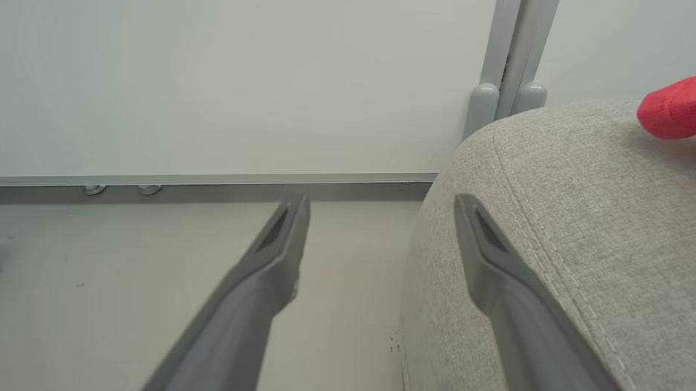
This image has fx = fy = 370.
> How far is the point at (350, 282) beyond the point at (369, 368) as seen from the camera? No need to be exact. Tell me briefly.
Roughly 10 cm.
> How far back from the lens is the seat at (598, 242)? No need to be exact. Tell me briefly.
14 cm or so.
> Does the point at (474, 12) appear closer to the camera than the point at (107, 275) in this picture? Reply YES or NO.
YES
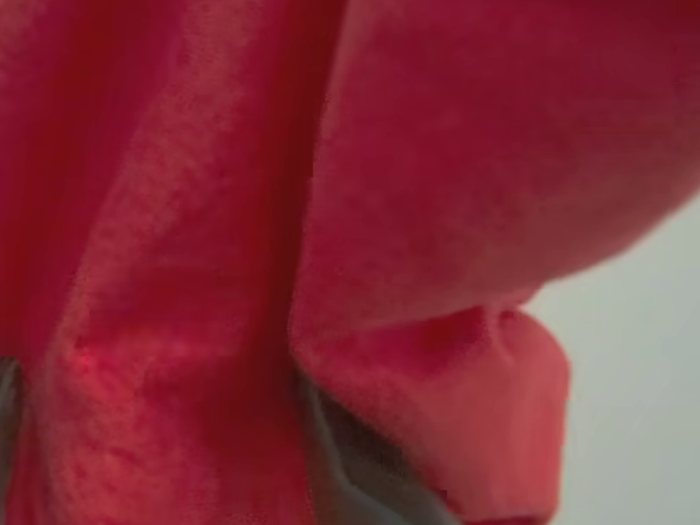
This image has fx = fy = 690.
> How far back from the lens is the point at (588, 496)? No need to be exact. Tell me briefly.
64 cm or so.
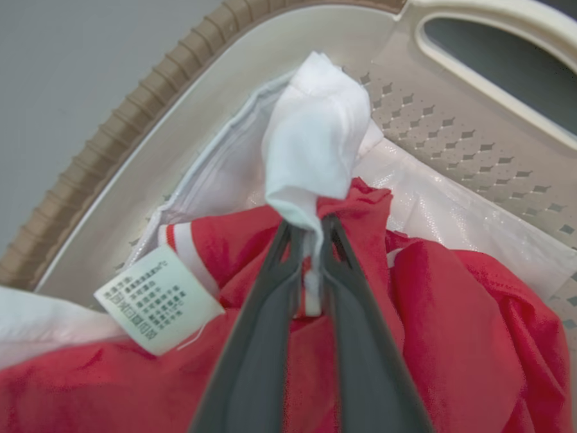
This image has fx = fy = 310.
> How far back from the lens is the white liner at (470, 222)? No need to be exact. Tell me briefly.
18 cm or so.
